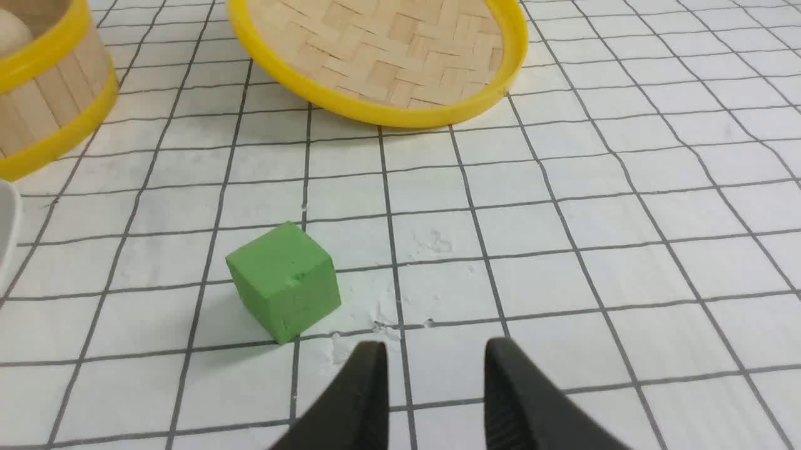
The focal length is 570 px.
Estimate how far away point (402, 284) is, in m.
0.282
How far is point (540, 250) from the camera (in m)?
0.296
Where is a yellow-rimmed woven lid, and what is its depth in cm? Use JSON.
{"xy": [382, 50], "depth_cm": 41.8}
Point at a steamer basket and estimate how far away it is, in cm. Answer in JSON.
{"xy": [57, 94], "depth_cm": 35.7}
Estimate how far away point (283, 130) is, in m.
0.385
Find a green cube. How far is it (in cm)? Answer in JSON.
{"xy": [285, 282], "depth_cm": 23.8}
